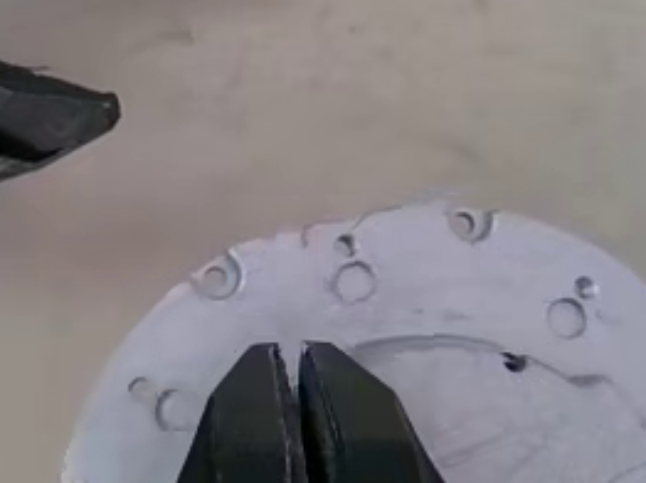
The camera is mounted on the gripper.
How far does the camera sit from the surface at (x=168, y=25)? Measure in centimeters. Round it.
25
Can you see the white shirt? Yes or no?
no
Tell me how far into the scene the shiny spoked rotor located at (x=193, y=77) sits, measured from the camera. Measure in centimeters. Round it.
not in frame
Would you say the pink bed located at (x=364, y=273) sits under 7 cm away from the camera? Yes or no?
pink bed not found
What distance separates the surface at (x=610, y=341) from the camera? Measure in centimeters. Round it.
11
